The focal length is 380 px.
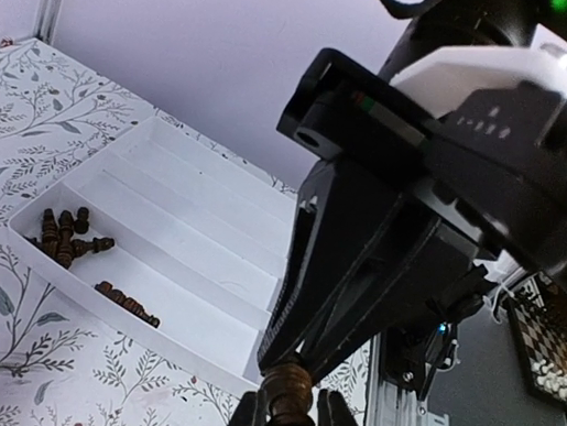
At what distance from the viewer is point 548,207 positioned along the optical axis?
38mm

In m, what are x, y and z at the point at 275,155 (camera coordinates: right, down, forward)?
(-0.013, -0.095, 0.621)

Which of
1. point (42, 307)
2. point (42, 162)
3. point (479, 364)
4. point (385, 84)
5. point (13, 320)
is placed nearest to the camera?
point (385, 84)

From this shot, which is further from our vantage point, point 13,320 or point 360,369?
point 360,369

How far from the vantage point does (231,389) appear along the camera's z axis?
0.29 m

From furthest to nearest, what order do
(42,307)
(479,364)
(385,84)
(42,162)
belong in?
1. (479,364)
2. (42,162)
3. (42,307)
4. (385,84)

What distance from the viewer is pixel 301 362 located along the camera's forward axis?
12.3 cm

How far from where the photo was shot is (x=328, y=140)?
0.350ft

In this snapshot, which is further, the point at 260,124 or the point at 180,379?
the point at 260,124

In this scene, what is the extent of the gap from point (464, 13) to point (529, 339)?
70.9 cm

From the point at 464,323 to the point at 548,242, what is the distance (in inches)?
23.95

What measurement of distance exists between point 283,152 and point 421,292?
1.695 feet

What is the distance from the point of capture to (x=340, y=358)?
121 mm

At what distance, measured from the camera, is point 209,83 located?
0.57 m

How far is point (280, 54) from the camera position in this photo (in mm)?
528

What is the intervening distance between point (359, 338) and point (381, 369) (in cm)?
32.5

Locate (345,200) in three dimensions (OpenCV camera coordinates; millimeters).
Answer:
(18, -4, 111)

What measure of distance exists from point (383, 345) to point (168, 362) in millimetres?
257

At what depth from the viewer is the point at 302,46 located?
51.4 cm

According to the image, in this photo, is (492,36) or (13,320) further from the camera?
(13,320)

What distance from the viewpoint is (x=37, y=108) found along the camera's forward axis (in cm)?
41.7

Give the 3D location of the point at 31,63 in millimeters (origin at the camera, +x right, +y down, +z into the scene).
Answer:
(-400, -237, 471)

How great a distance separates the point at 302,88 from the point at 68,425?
27.2 centimetres
